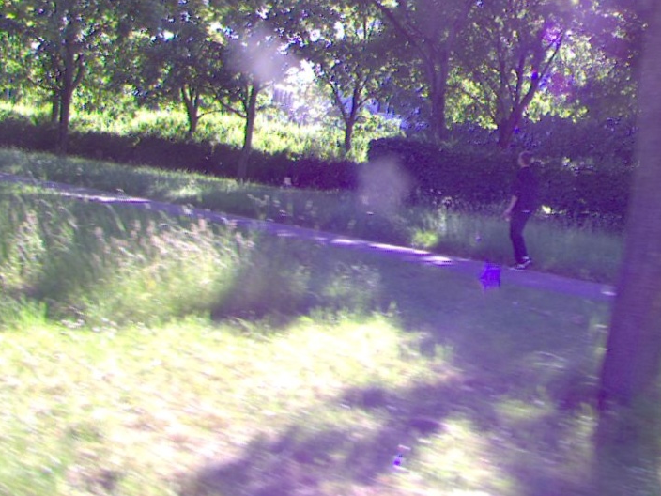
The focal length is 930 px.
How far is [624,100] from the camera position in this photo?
34.7 metres

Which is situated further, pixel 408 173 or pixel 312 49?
pixel 312 49

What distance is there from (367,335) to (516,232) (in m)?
7.40

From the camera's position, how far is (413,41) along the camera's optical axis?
32.0 meters

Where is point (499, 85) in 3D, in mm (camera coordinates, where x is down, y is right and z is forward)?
(-6287, 6786, 36271)

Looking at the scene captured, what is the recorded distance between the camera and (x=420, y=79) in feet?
114

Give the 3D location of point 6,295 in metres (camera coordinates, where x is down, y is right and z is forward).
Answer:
(0.34, -2.47, 7.83)

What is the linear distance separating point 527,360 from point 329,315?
1941mm

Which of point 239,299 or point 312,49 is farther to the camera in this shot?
point 312,49

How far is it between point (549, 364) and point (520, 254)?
24.8ft

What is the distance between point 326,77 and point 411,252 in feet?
62.2

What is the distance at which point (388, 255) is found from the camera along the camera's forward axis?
49.1 ft

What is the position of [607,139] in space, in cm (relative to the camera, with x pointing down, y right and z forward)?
(-617, 1655, 5318)

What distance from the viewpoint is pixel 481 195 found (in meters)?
24.2

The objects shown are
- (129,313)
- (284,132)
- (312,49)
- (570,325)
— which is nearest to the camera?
(129,313)

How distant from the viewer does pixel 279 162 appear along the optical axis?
3869cm

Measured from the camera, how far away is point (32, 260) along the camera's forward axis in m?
8.17

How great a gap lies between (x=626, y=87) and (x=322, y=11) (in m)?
10.9

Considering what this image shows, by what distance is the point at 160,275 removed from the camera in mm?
7777

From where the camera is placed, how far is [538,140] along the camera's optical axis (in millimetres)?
66093

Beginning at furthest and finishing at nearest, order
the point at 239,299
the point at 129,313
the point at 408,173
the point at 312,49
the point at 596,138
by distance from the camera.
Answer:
the point at 596,138, the point at 312,49, the point at 408,173, the point at 239,299, the point at 129,313

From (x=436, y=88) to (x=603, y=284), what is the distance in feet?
50.2

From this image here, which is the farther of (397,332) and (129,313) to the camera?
(397,332)
